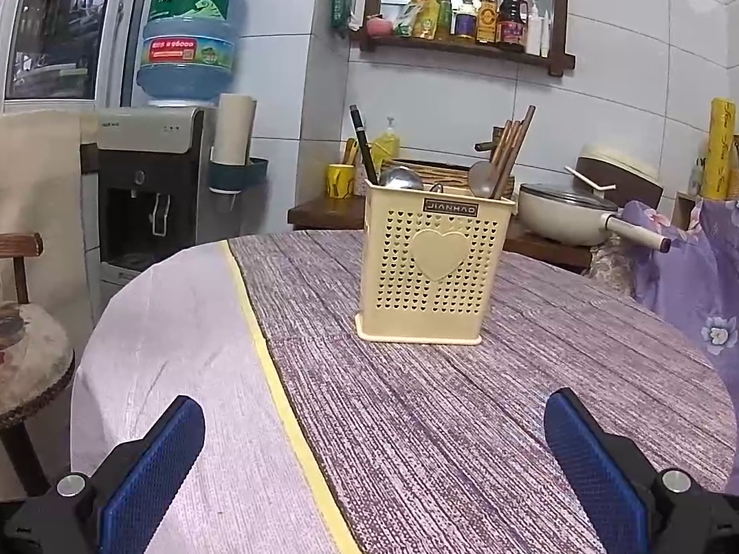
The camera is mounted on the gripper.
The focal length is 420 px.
1. Would carrying the white pan near column 572, row 215 to the cream perforated utensil holder near column 431, row 270 move it farther from the camera or closer to the camera?
A) closer B) farther
A) closer
2. Is the cream perforated utensil holder near column 431, row 270 thinner than 30 centimeters across?
A) No B) Yes
B) Yes
3. Which side is the white pan near column 572, row 215 on compared to the cream perforated utensil holder near column 431, row 270 in the image, right or left?
A) right B) left
A) right
